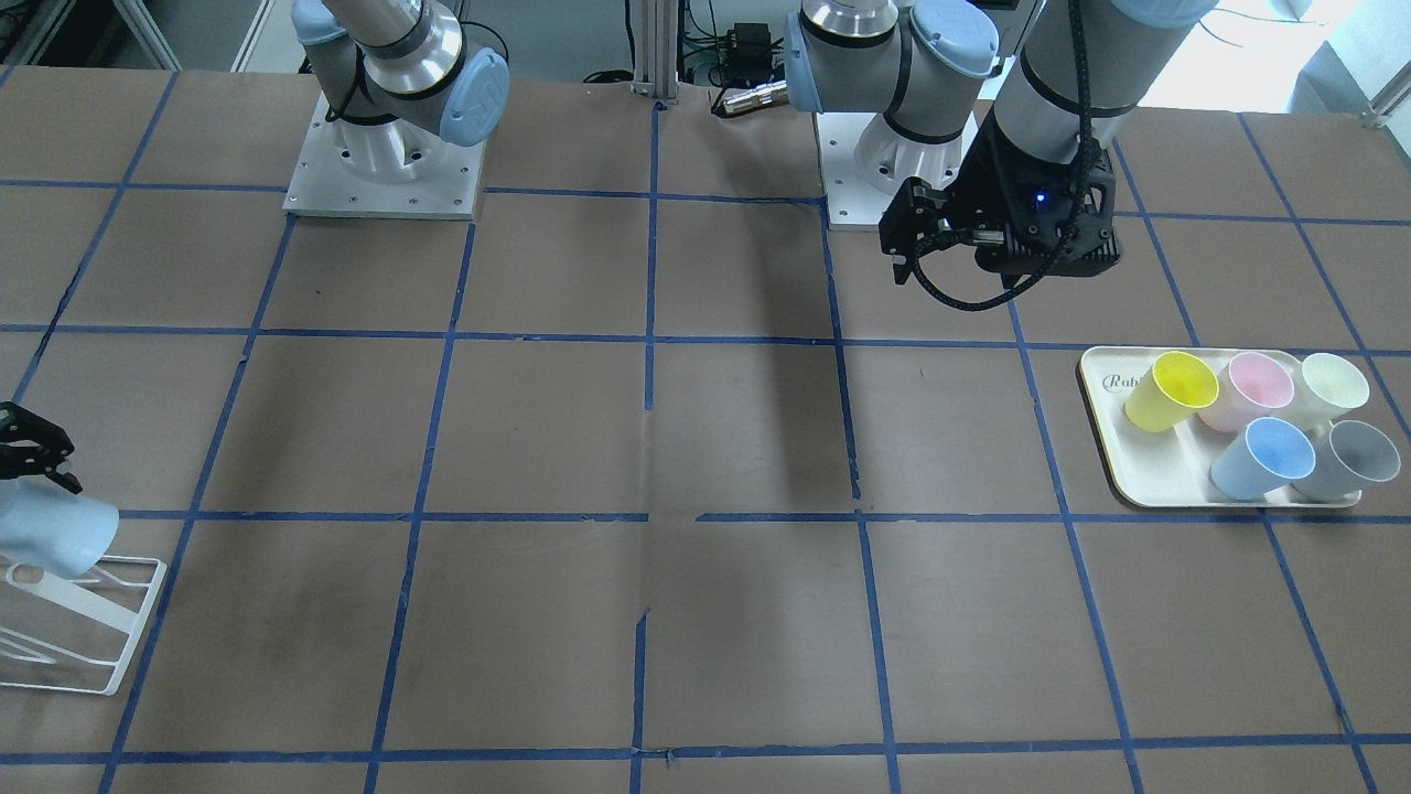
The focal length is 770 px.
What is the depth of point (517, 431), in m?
0.901
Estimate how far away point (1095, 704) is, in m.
0.771
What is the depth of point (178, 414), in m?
0.890
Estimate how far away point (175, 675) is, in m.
0.745
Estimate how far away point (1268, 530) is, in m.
0.877
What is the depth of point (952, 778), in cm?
73.9
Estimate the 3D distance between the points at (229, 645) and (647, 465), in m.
0.458
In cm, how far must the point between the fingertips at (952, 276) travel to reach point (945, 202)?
10.4
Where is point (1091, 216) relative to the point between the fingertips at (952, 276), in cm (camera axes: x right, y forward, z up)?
7.1, -8.9, 2.8
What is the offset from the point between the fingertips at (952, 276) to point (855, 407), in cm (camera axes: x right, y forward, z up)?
-2.4, 29.6, -11.1
